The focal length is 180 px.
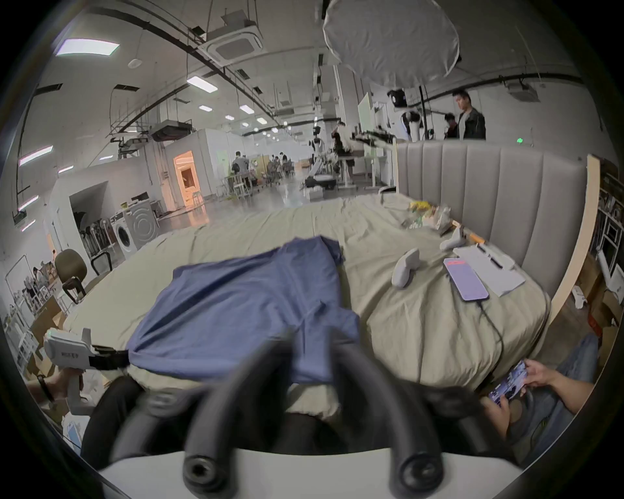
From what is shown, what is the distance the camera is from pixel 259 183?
20.801 ft

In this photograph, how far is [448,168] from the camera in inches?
23.16

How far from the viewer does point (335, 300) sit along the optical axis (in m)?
0.351

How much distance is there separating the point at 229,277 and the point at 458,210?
877 millimetres

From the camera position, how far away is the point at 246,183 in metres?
5.689

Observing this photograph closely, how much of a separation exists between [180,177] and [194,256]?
7.816 metres

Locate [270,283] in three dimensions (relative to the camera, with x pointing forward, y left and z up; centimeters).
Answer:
(46.0, 10.6, -8.6)

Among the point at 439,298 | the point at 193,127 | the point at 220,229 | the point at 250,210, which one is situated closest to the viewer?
the point at 439,298

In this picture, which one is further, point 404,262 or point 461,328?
point 404,262

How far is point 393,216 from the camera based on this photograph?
0.755 meters

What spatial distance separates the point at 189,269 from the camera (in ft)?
1.843

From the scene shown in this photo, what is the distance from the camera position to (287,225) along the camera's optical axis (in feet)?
2.805

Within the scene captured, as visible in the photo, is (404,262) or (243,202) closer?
(404,262)

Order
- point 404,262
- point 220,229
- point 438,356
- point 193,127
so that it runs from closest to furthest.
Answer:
point 438,356, point 404,262, point 220,229, point 193,127

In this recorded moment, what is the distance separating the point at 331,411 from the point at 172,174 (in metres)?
8.670

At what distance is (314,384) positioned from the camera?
0.227 metres

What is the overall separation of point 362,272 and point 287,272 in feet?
0.646

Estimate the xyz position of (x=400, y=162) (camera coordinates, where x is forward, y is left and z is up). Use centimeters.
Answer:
(100.2, -56.0, 55.4)

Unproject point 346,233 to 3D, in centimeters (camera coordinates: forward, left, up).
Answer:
(67.6, -12.9, 6.0)

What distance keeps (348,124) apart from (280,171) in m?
3.073

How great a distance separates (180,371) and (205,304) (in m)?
0.196

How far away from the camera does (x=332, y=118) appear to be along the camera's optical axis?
6.307 metres

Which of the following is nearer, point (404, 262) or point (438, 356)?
point (438, 356)
